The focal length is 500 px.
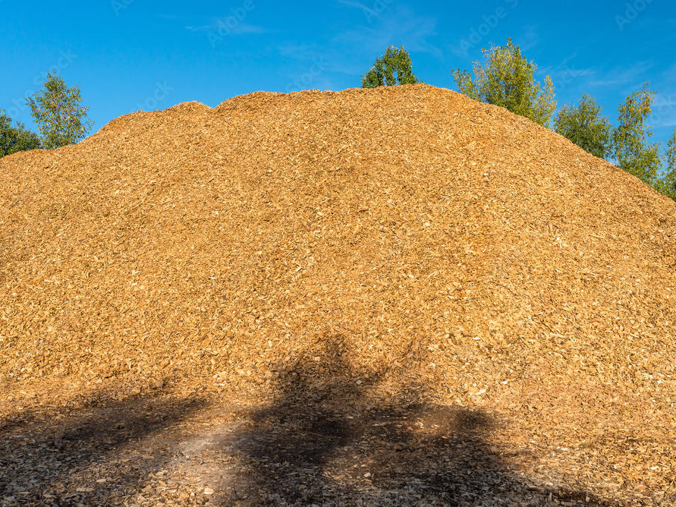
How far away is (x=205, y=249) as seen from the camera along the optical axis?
1032 cm

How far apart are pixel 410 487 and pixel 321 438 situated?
1.49 m

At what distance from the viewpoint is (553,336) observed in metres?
8.02

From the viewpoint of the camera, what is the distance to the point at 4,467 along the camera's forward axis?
5.12m

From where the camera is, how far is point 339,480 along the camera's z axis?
4.90 m

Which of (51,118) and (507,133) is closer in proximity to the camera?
(507,133)

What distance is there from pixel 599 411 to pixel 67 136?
3284 cm

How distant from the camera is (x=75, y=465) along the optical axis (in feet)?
16.8

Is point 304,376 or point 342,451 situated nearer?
point 342,451

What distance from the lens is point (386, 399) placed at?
22.9 ft

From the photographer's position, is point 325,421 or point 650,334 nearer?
point 325,421

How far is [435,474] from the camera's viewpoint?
508cm

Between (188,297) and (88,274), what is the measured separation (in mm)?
2411

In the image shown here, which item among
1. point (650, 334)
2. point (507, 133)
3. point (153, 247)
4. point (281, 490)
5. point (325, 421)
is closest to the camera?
point (281, 490)

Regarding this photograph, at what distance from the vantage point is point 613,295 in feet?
29.6

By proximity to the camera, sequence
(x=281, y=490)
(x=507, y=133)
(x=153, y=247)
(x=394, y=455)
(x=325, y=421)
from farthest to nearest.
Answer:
(x=507, y=133), (x=153, y=247), (x=325, y=421), (x=394, y=455), (x=281, y=490)

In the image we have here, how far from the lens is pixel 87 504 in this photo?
172 inches

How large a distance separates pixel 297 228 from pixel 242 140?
4.30 meters

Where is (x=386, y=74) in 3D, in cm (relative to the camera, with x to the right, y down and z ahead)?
(335, -1241, 3441)

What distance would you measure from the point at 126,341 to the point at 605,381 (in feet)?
25.1

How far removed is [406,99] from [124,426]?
11250 millimetres

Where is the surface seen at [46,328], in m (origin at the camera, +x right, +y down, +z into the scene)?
(-5.27, 1.35, 8.88)

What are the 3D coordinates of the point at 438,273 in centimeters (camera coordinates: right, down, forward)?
(183, 37, 913)
